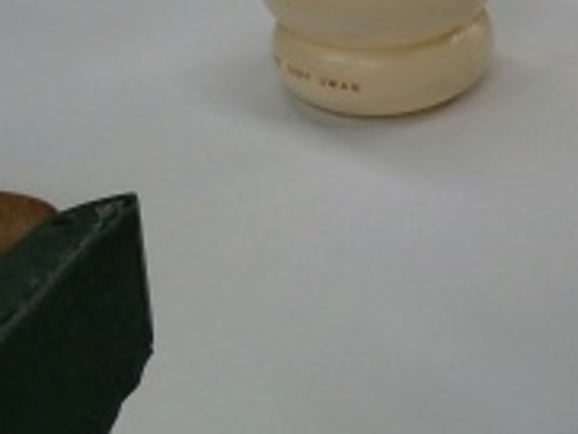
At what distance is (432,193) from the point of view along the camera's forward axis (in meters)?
0.25

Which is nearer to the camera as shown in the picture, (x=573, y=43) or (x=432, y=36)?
(x=432, y=36)

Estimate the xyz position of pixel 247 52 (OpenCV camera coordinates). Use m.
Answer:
(-0.021, -0.087, 0.367)

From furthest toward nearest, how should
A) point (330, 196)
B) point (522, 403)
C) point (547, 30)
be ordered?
point (547, 30), point (330, 196), point (522, 403)

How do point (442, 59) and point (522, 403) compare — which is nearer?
point (522, 403)

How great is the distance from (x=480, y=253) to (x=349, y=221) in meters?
0.05

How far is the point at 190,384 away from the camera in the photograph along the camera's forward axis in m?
0.20

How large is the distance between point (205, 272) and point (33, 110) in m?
0.16

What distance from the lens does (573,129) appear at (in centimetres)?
27.2

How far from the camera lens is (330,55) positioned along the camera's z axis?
28.2cm

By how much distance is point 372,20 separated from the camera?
0.27m

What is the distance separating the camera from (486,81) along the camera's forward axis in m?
0.31

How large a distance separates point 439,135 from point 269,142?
0.07m

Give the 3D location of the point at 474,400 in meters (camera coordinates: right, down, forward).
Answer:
(0.049, 0.049, 0.182)

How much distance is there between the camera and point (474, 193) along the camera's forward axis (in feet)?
0.82

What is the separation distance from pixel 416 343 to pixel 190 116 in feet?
0.55

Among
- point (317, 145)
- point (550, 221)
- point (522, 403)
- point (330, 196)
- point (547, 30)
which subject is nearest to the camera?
point (522, 403)

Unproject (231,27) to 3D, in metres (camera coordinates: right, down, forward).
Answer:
(-0.031, -0.108, 0.397)

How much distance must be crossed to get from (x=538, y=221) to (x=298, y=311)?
0.09 meters

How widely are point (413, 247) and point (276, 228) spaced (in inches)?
1.98

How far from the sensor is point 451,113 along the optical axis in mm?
294

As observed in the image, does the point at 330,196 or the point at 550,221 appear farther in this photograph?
the point at 330,196

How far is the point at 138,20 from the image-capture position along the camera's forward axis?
0.42 metres
